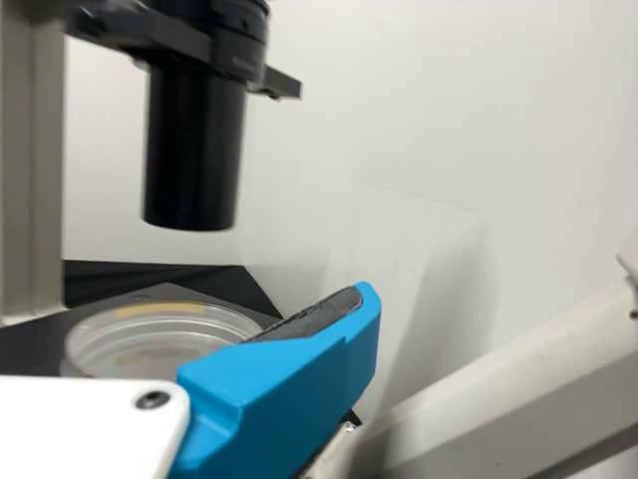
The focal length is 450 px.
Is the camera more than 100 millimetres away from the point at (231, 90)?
Yes
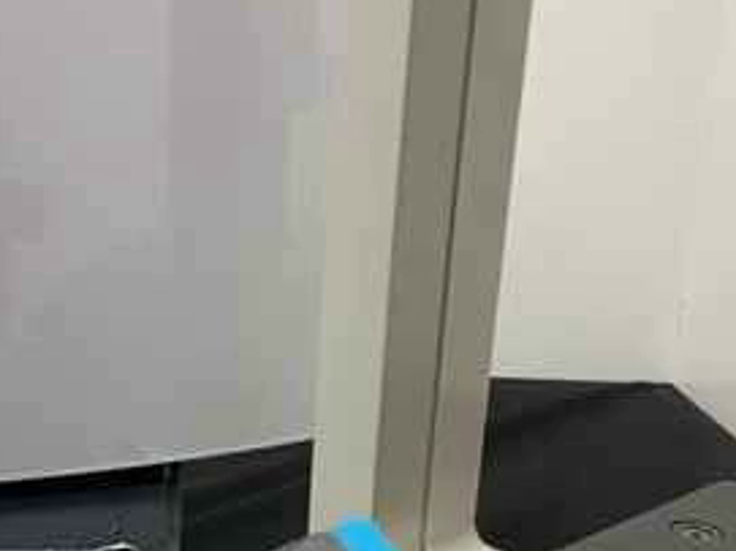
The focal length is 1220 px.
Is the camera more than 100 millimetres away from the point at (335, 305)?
Yes
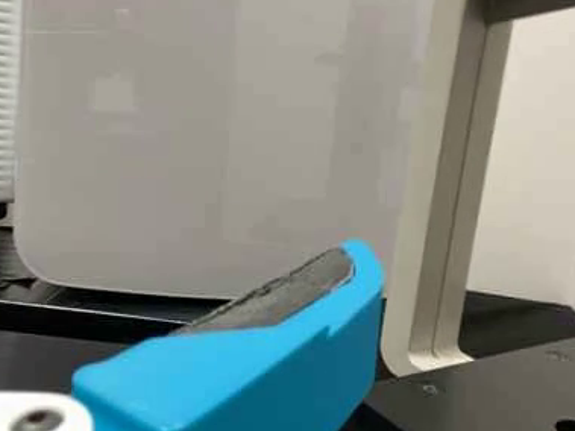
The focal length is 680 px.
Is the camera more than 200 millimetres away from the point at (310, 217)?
Yes
